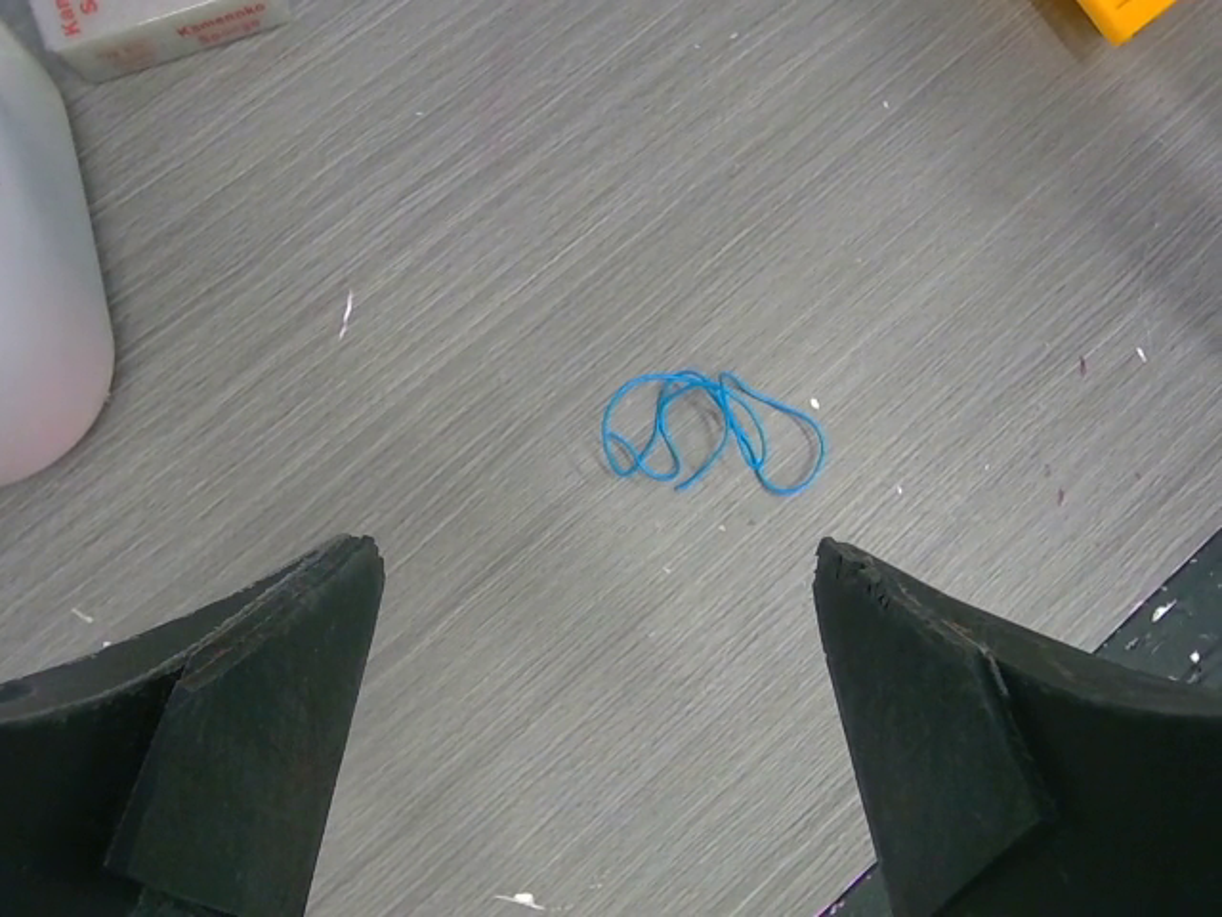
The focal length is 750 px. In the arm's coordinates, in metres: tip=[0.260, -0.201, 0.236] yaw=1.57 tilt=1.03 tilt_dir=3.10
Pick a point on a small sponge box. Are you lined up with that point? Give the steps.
Small sponge box: at (107, 39)
Going straight down, the gripper lands at: (573, 569)
Offset right in the picture ≈ -0.223 m
Offset up in the picture ≈ 0.249 m
Picture right, in the arm's axes = (cos(yaw), sin(yaw)) = (cos(1.57), sin(1.57)) = (0.001, 1.000)
Picture up, in the arm's axes = (-sin(yaw), cos(yaw)) = (-1.000, 0.001)
Move = offset right · picture right + offset up · picture up = -0.223 · (0.001, 1.000) + 0.249 · (-1.000, 0.001) = (-0.249, -0.223) m
Target = tip + move = (0.260, -0.201) + (-0.249, -0.223) = (0.011, -0.424) m
Length of the move = √((-0.249)² + (-0.223)²) = 0.334 m
Lined up (within 0.02 m)? 0.334 ≥ 0.02, so no
